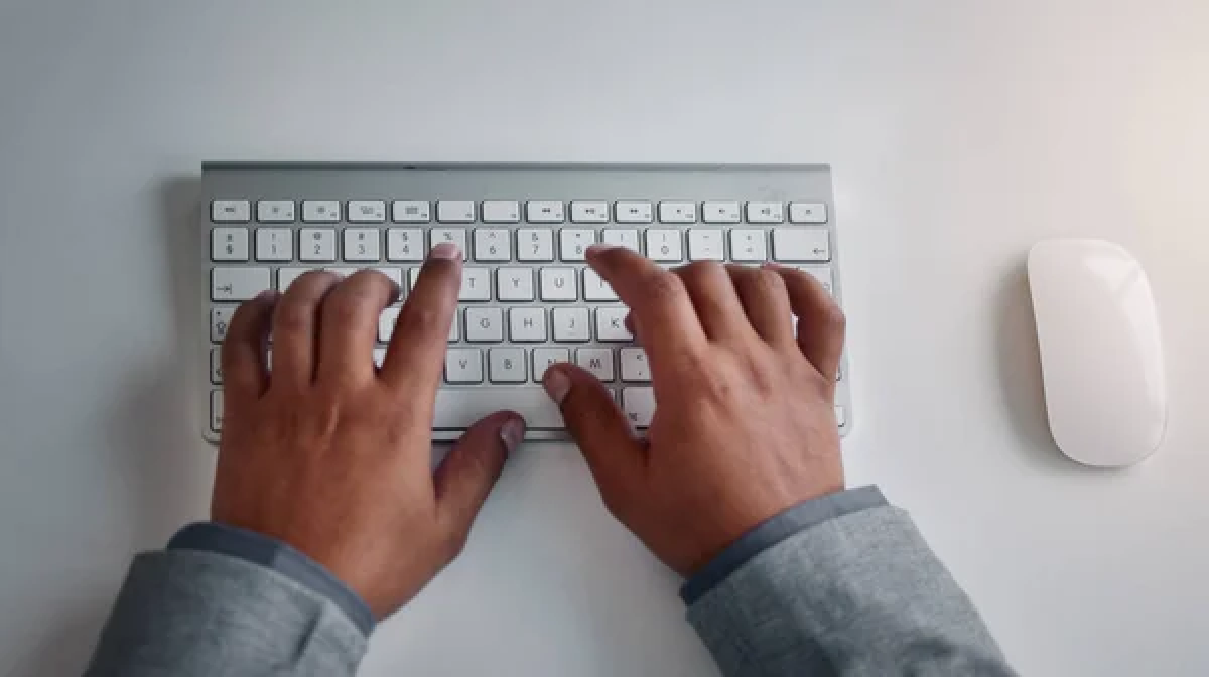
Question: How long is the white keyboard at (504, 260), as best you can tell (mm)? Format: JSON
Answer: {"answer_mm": 277}

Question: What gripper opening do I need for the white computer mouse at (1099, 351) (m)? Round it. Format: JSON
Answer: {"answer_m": 0.05}

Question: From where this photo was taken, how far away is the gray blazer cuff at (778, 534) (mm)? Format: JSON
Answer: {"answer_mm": 559}

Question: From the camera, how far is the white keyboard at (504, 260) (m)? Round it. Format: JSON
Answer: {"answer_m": 0.62}

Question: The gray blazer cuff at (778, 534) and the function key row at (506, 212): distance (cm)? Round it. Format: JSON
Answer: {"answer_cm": 19}

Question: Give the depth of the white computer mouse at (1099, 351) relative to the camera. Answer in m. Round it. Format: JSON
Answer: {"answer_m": 0.64}

